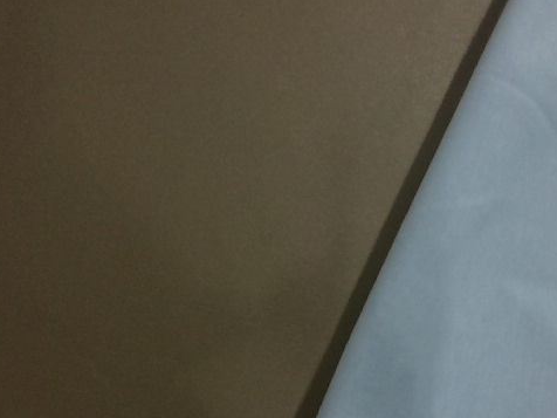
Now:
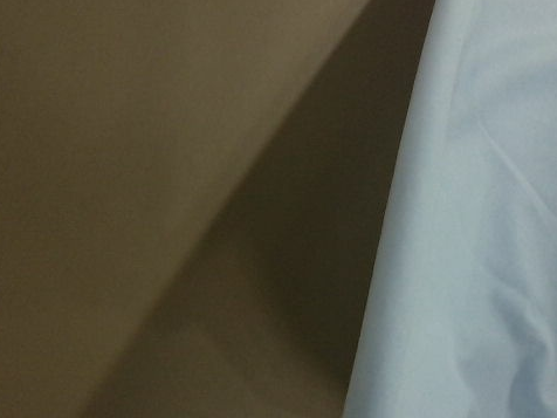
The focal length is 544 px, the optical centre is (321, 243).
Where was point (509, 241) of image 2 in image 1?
out of view
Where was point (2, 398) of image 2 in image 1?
out of view
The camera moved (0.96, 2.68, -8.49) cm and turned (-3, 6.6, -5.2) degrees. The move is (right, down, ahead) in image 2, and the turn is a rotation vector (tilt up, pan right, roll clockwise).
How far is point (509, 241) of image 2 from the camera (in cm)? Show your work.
In image 1: out of view, so can't triangulate
Depth by eye ≈ 28.6 cm
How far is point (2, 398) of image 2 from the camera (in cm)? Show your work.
In image 1: out of view, so can't triangulate
Depth by eye ≈ 20.7 cm
